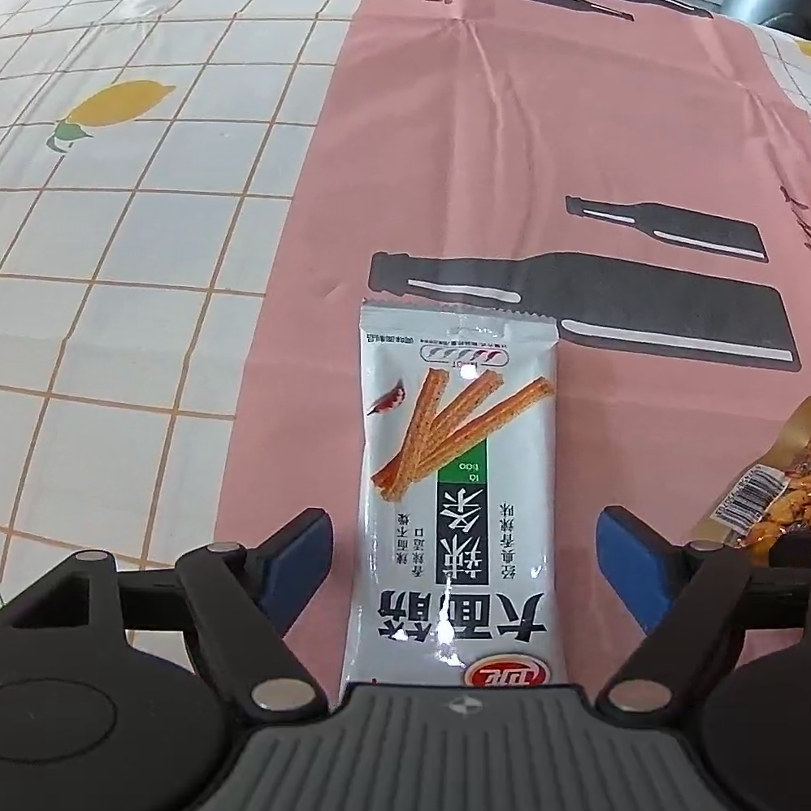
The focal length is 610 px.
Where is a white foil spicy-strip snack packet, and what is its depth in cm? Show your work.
Pixel: (458, 499)
Opposite edges: (361, 494), (552, 494)
Span in the image = 552 − 361 = 191 px
Physical span ≈ 5.2 cm
Depth = focal length × physical span ÷ span in the image = 610 × 5.2 ÷ 191 = 16.6 cm
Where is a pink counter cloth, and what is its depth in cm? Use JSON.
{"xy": [544, 141], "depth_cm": 26.2}
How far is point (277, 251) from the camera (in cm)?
20.9
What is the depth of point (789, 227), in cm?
26.6
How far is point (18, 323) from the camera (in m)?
0.178
